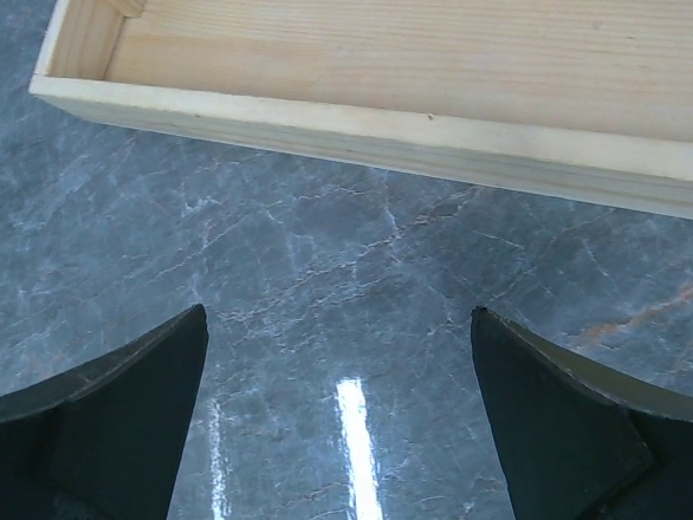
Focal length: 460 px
Tell me which of the spot at [251, 173] and the spot at [441, 339] sits nearer to the lens.
1: the spot at [441, 339]
2: the spot at [251, 173]
Answer:
1: the spot at [441, 339]
Which lies at the greater depth: the spot at [485, 137] or the spot at [408, 47]?
1: the spot at [408, 47]
2: the spot at [485, 137]
Answer:
1: the spot at [408, 47]
depth of the spot at [451, 262]
1: 0.14 metres
2: 0.26 metres
Answer:
2: 0.26 metres
Could you estimate how far the spot at [336, 351] is from the camera?
1: 0.17 metres
2: 0.28 metres
Answer:
2: 0.28 metres
Tell me the distance from the camera to the spot at [348, 338].
1: 0.52 metres
2: 0.28 metres
Answer:
2: 0.28 metres
